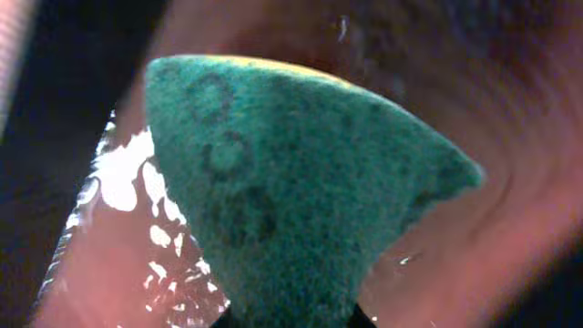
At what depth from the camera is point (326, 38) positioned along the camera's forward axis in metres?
0.09

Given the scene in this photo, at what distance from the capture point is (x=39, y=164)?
7.9 cm

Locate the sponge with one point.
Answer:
[301,200]

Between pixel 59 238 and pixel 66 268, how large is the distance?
0.01m

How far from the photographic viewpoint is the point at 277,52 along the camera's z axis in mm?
89

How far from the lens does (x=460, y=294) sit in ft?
0.40

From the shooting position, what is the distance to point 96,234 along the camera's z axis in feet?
0.35

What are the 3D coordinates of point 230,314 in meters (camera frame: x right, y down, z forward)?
(-0.013, 0.030, 0.059)

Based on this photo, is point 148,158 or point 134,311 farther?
point 134,311

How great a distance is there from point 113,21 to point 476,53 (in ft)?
0.34

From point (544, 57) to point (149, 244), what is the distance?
5.82 inches

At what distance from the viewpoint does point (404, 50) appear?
90mm

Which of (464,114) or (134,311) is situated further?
(134,311)

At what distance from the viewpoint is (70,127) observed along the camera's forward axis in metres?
0.08

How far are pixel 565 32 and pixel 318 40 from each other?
75 mm

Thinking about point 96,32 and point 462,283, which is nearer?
point 96,32

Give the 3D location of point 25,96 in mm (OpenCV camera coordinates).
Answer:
(-60, -15, 65)

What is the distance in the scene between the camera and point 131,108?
93mm
